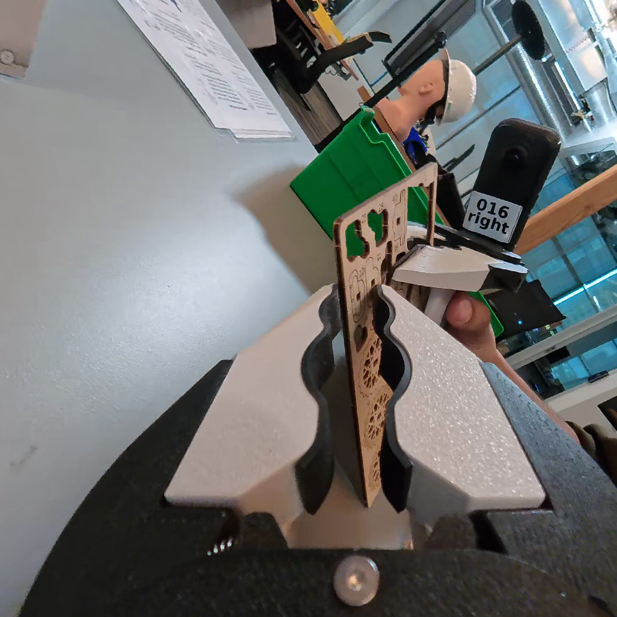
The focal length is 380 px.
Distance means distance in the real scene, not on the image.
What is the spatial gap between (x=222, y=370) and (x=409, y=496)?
0.05 meters

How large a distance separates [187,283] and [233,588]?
0.529 ft

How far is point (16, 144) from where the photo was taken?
0.17 m

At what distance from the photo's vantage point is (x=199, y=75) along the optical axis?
360 millimetres

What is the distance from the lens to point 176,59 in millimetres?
339

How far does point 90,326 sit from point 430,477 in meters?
0.13

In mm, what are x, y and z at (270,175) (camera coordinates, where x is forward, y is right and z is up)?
(373, -32, 125)

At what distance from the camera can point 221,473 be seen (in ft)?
0.23

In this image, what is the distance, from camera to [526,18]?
244.0 centimetres

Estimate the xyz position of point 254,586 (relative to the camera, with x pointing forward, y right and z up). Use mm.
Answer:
(50, -7, -37)

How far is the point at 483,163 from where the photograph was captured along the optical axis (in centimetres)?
25.9

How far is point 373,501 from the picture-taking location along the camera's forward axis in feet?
0.70

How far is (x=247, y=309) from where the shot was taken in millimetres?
223

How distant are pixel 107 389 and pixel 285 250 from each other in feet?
0.64

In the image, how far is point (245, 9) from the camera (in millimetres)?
2702

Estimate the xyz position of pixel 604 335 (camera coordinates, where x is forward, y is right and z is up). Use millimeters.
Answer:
(3902, 3433, -310)

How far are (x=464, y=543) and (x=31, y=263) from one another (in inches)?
6.00
